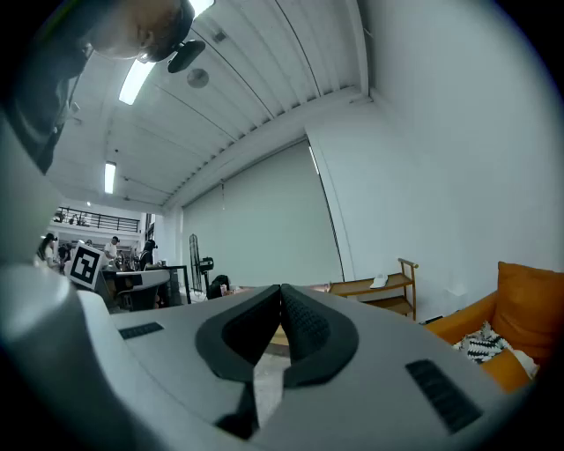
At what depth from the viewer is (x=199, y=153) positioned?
1.868 metres

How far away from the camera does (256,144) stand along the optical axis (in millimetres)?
1686

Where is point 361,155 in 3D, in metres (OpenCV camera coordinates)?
(0.804, -0.676, 1.157)

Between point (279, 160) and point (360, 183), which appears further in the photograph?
point (279, 160)

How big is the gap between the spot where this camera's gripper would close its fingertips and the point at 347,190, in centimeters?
131.1

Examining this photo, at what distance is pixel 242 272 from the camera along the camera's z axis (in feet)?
5.958

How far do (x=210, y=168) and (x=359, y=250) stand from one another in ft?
8.006

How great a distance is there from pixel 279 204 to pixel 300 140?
931mm

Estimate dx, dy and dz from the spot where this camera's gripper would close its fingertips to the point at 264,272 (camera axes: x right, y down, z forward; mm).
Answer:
(-223, 606, 1554)

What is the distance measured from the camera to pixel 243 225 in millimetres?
1885

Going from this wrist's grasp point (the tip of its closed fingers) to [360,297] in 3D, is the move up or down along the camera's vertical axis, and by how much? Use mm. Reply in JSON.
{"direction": "down", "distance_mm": 634}

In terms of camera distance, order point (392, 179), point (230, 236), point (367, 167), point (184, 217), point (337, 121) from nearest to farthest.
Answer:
point (392, 179) → point (367, 167) → point (337, 121) → point (230, 236) → point (184, 217)

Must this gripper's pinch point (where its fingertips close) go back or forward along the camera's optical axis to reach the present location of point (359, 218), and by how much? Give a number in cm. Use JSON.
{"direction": "forward", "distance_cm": 102.1}

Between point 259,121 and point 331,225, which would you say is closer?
point 331,225

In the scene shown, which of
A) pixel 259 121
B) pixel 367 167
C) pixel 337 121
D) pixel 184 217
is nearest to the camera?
pixel 367 167

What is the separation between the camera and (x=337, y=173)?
1.257 m

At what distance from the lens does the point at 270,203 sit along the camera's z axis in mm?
1725

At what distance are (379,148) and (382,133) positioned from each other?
21.1 centimetres

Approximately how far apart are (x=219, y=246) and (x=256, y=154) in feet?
5.121

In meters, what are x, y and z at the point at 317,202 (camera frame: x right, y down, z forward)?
(0.399, -0.225, 1.477)

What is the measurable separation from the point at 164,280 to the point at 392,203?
1488 millimetres

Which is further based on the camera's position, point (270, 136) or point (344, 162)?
point (270, 136)

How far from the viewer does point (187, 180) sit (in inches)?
91.79

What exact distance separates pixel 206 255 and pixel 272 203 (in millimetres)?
1604

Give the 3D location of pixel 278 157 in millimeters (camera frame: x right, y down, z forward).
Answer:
(-51, -908, 1759)

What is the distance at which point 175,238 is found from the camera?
8.295 feet

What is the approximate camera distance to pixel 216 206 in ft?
7.230
